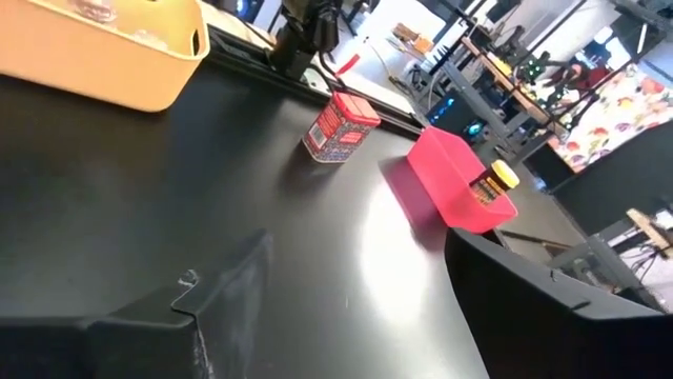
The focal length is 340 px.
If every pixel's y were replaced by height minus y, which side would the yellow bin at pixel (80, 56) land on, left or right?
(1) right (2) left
(2)

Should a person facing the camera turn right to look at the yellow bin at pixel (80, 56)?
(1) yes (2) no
(1)

